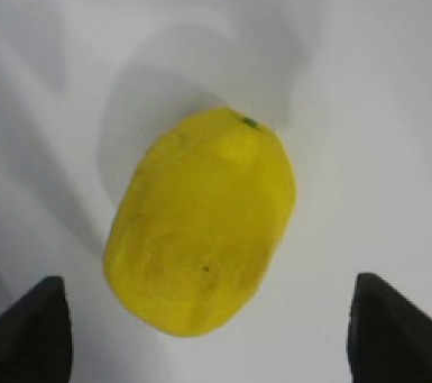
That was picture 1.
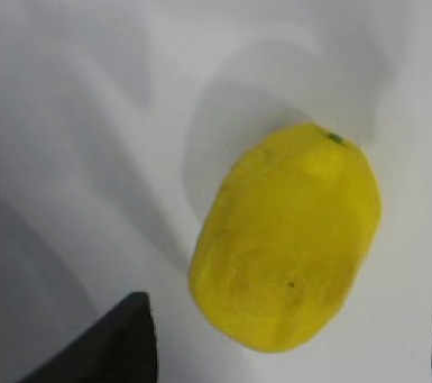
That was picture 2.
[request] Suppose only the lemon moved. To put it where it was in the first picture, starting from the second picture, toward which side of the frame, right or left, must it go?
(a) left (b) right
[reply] (a) left
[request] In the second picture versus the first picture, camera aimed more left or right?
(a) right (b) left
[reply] (b) left
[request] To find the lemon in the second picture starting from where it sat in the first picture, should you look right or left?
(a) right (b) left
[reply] (a) right
